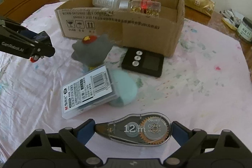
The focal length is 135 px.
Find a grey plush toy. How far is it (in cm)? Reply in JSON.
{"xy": [93, 50], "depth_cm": 16.9}
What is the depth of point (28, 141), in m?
0.062
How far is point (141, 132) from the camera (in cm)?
13.0
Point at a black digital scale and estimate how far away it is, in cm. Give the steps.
Position in the image: (143, 61)
Edge pixels: (123, 57), (162, 66)
Apparent span = √((162 - 123)² + (66 - 57)²) = 40 px
Actual span ≈ 6.9 cm
Depth = focal length × actual span / apparent span = 135 × 6.9 / 40 = 23.3 cm
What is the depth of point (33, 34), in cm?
18.7
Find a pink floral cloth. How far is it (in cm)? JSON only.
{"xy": [201, 84], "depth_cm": 21.9}
